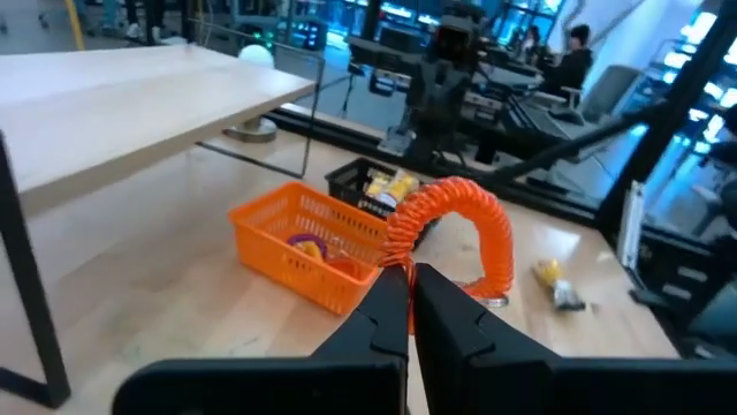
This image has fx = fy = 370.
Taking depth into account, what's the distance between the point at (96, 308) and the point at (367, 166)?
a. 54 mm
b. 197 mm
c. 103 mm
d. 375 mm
d.
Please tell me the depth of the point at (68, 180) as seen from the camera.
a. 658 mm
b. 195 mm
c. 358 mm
b.
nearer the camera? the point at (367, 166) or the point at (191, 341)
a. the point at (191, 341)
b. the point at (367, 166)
a.
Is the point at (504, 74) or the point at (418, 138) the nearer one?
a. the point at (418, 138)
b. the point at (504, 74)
a.
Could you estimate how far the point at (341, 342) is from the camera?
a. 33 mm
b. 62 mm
b.
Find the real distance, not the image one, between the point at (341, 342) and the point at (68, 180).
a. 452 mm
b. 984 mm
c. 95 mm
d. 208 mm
d.
